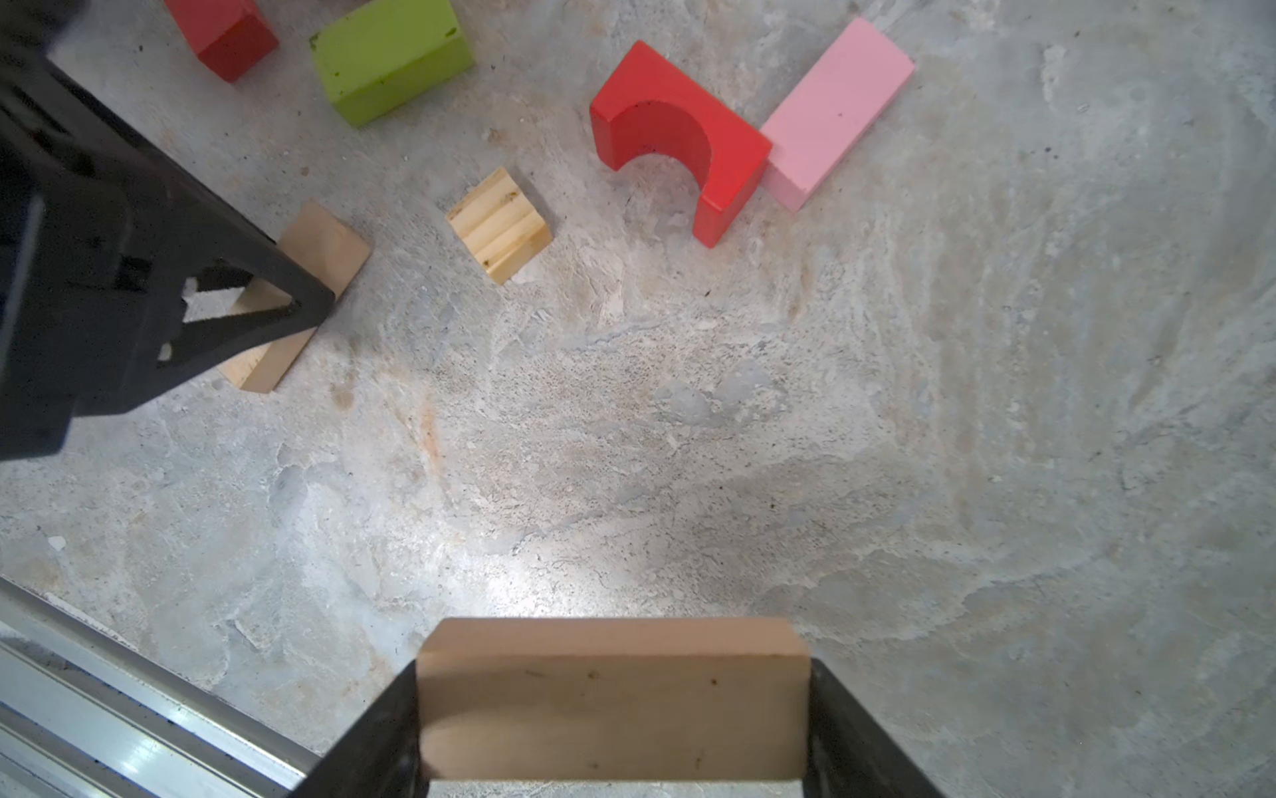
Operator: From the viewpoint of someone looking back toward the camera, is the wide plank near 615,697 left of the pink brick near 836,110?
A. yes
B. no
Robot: B
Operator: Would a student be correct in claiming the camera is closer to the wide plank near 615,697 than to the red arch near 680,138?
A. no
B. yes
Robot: B
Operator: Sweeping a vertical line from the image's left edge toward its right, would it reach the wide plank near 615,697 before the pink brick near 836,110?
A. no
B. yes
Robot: B
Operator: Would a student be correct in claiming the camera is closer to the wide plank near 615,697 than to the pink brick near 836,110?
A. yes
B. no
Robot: A
